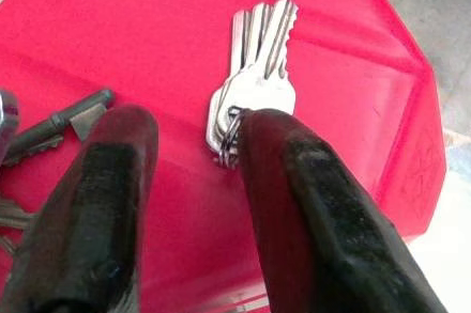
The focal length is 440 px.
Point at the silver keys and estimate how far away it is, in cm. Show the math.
Pixel: (255, 81)
Opposite edges: (228, 74), (295, 93)
Apparent span = sqrt((295 - 228)^2 + (93 - 74)^2) = 70 px
Real span: about 2.0 cm
Distance from the camera = focal length * real span / apparent span = 440 * 2.0 / 70 = 12.6 cm
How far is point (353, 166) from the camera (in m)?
0.116
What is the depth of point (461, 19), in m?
0.581
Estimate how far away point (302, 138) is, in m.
0.090
